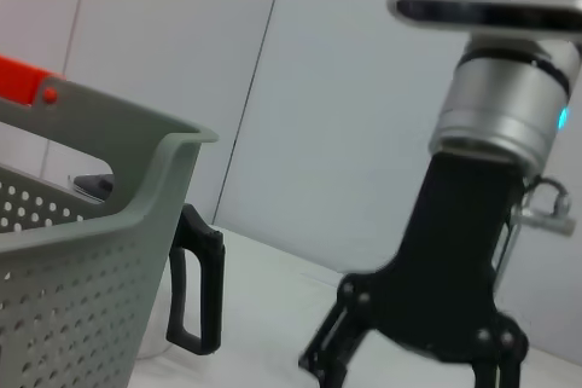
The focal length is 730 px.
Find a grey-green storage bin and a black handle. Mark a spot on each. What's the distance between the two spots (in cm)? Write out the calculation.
Grey-green storage bin: at (36, 276), depth ≈ 26.8 cm
Black handle: at (197, 238), depth ≈ 51.1 cm
Gap across the image ≈ 2.8 cm
Depth gap = 51.1 - 26.8 = 24.3 cm
Total distance = √(gap across the image² + depth gap²) = √(2.8² + 24.3²) = 24.5 cm
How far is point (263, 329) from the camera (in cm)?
66.9
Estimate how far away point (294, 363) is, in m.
0.615
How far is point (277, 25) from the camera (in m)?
0.940
